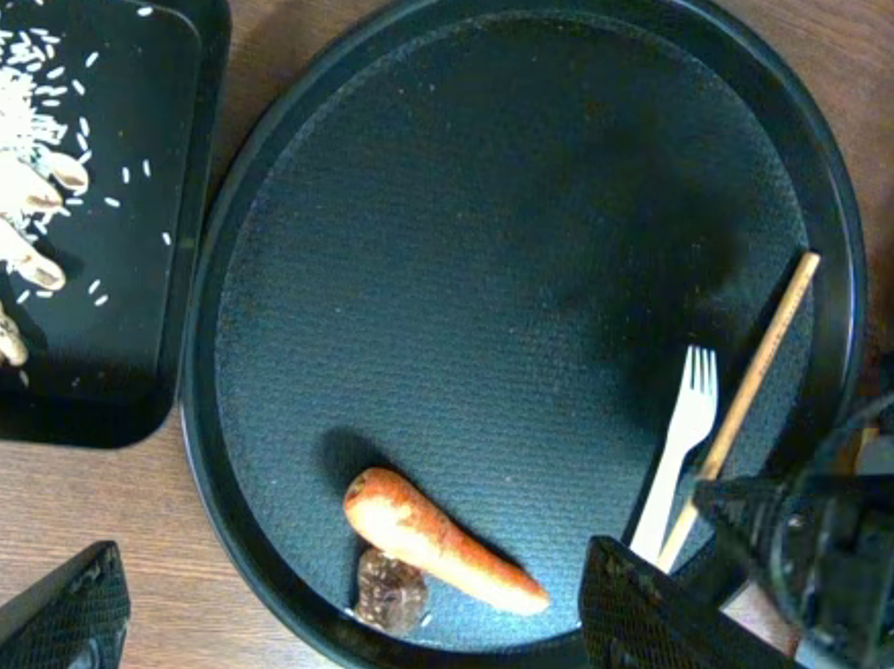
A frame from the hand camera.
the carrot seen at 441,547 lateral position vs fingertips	39 millimeters to the right.
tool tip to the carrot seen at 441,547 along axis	177 millimeters.
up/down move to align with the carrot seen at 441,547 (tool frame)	162 millimeters down.
